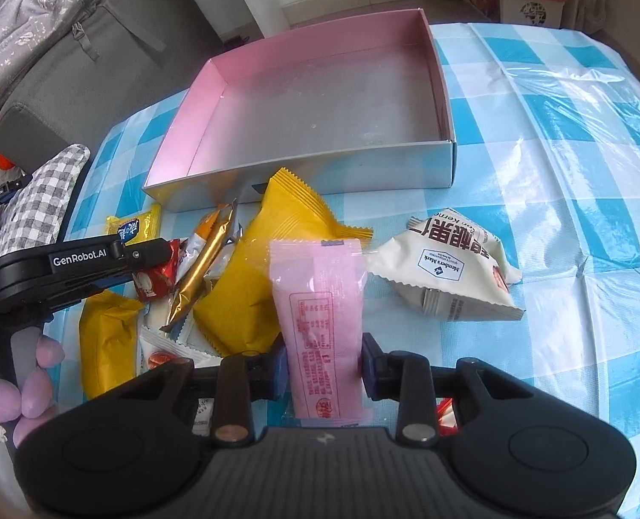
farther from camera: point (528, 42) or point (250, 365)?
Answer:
point (528, 42)
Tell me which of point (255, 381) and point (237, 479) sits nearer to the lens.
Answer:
point (237, 479)
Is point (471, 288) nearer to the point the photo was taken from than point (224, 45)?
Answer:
yes
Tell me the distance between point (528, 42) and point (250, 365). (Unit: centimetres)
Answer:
40.9
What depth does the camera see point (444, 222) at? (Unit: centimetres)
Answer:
14.1
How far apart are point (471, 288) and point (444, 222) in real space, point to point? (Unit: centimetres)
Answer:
3.5
